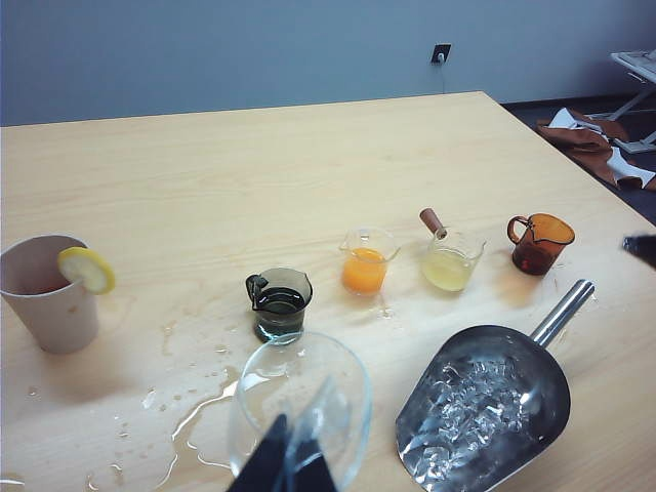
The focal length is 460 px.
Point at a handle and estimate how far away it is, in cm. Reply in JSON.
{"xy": [581, 291], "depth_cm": 48.8}
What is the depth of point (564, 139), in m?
2.488
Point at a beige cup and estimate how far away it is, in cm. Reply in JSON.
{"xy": [55, 308], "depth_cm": 38.8}
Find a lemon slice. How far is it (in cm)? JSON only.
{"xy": [80, 263], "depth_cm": 38.1}
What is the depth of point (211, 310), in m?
0.499
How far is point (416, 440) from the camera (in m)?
0.416
